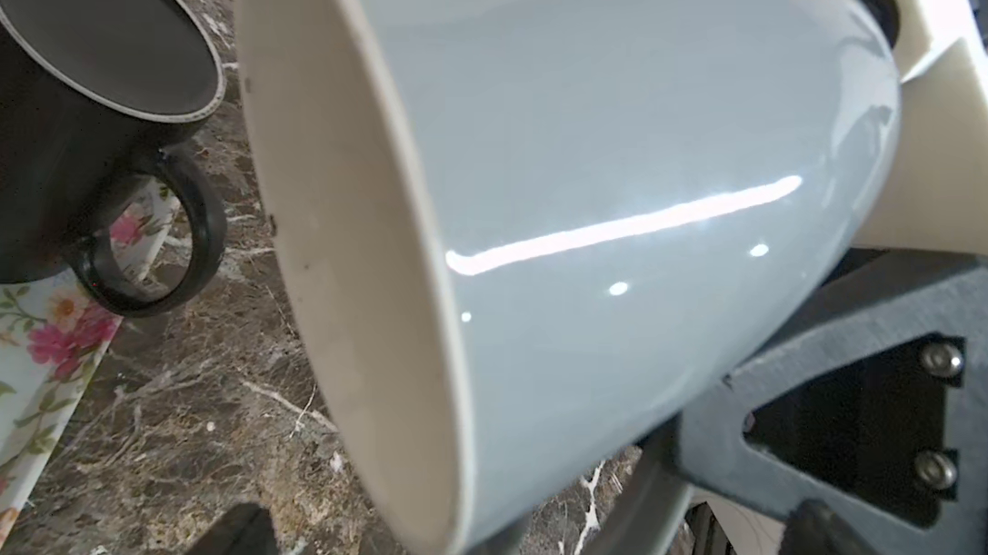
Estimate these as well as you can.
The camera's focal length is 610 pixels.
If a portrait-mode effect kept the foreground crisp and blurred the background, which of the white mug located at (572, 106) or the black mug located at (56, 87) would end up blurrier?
the black mug
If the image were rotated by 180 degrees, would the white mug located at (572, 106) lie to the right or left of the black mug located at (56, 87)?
left
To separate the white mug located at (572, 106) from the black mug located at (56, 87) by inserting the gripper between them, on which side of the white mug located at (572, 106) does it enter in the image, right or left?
left
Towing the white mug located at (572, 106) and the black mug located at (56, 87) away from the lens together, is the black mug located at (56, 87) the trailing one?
no
